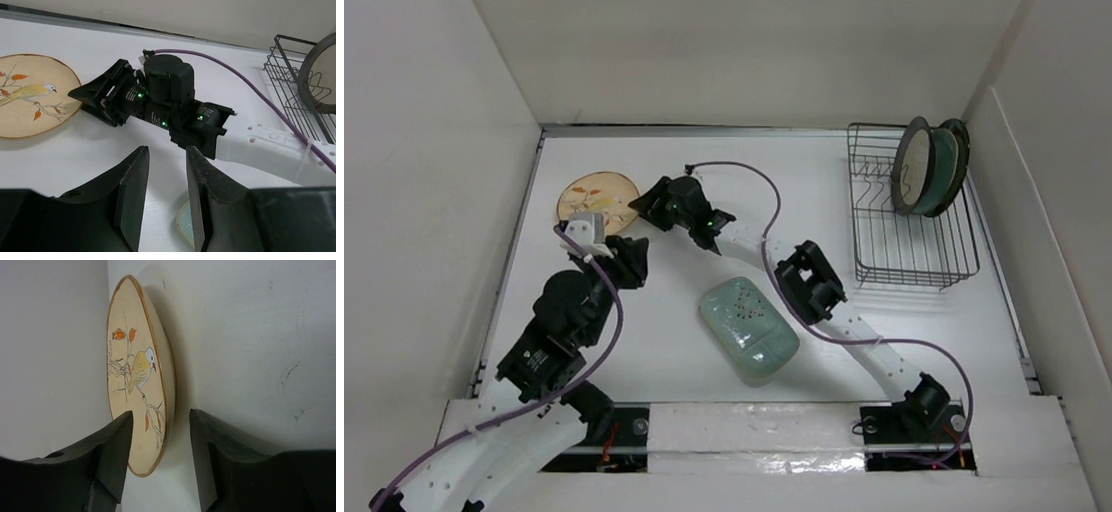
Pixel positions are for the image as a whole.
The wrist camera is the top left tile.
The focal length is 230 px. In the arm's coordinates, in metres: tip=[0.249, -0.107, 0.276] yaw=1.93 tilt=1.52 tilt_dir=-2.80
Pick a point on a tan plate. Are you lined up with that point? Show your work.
Tan plate: at (21, 95)
Going straight down, the gripper lands at: (125, 231)
Error right in the image ≈ -0.220 m
Error up in the image ≈ 0.218 m
Image right, in the arm's axes = (cos(yaw), sin(yaw)) = (cos(1.93), sin(1.93)) = (-0.352, 0.936)
Image up, in the arm's axes = (-sin(yaw), cos(yaw)) = (-0.936, -0.352)
Move = error right * image right + error up * image up = -0.220 * (-0.352, 0.936) + 0.218 * (-0.936, -0.352) = (-0.127, -0.283) m
Goal = tip + move = (0.249, -0.107) + (-0.127, -0.283) = (0.122, -0.390) m
Distance to move = sqrt((-0.127)^2 + (-0.283)^2) = 0.310 m
Lined up (within 0.02 m)? 0.310 >= 0.02, so no
